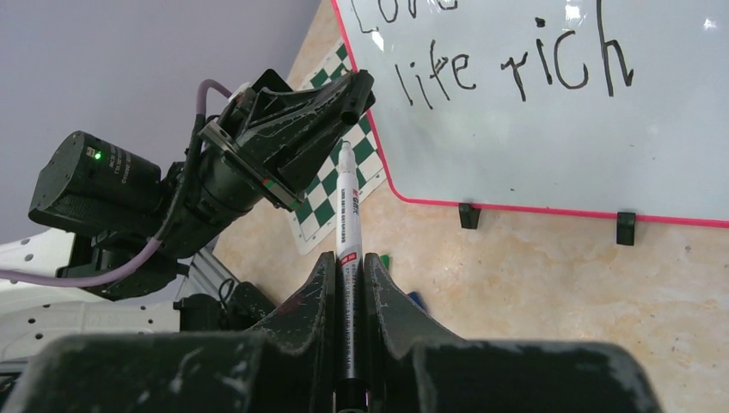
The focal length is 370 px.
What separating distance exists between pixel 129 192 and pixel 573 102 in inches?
13.60

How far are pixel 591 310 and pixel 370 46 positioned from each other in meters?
0.338

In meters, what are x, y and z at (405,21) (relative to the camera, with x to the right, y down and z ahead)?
(0.039, -0.180, 0.355)

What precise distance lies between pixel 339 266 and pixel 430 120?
0.306 meters

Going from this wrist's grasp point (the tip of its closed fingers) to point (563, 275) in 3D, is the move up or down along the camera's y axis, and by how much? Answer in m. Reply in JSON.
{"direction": "down", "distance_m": 0.045}

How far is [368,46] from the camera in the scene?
1.296ft

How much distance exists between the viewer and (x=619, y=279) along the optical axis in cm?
33.3

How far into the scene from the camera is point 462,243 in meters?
0.442

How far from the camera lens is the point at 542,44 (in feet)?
0.960

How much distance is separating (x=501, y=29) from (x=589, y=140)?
118 millimetres

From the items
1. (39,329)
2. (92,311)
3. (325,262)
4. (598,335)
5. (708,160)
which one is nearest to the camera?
(325,262)

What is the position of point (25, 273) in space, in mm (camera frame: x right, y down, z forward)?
(-274, 52, 296)

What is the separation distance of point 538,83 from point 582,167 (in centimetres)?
8.3

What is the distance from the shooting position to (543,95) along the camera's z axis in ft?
1.024

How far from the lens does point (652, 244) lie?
0.324m

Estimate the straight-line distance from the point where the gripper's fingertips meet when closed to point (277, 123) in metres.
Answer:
0.114

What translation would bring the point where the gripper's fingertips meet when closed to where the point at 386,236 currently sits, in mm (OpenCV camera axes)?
(34, 17, 367)

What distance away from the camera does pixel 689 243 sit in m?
0.309

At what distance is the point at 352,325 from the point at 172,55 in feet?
2.513

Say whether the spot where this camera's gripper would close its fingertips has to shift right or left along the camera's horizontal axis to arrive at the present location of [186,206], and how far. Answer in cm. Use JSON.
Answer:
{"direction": "left", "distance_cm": 12.9}

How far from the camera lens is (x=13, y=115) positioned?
1.893ft

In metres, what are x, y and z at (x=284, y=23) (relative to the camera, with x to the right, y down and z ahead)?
(-0.179, -0.413, 0.824)

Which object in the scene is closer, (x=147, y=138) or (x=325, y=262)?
(x=325, y=262)

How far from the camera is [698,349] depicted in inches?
11.36

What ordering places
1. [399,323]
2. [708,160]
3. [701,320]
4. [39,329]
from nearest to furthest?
[399,323] → [708,160] → [701,320] → [39,329]

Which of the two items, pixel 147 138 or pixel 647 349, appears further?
pixel 147 138

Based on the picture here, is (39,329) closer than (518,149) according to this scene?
No
